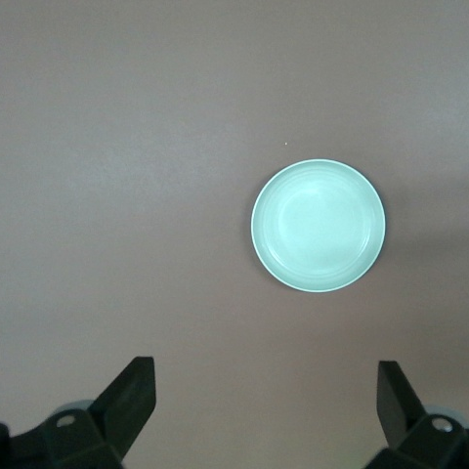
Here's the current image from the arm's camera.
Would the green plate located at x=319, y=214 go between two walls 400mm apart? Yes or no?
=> Yes.
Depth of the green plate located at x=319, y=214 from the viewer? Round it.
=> 0.54m.
